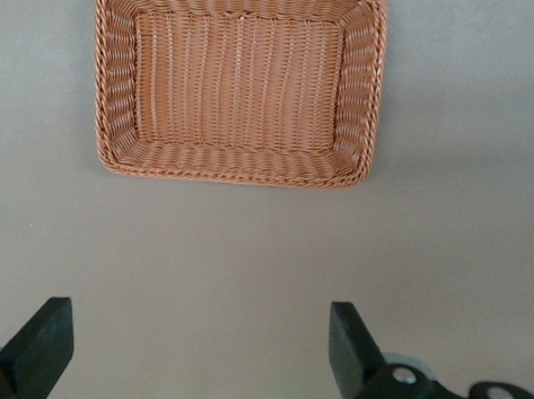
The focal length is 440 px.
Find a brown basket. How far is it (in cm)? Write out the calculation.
Location: (234, 79)
Edges: (96, 70), (379, 89)
Apparent size = √((379 - 96)² + (89 - 70)²) = 284 px
Actual size ≈ 34.4 cm
Distance from the camera = focal length · actual size / apparent size = 440 · 34.4 / 284 = 53.3 cm
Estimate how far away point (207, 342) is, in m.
0.668
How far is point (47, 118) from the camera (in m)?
0.602
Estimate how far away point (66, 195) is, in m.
0.623
